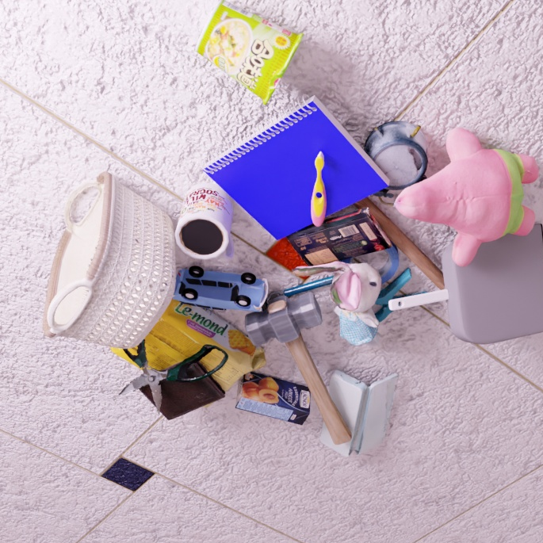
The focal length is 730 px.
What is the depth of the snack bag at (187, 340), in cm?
122.3
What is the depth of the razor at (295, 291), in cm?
117.1
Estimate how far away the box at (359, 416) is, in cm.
133.5
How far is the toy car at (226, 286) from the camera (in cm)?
114.6
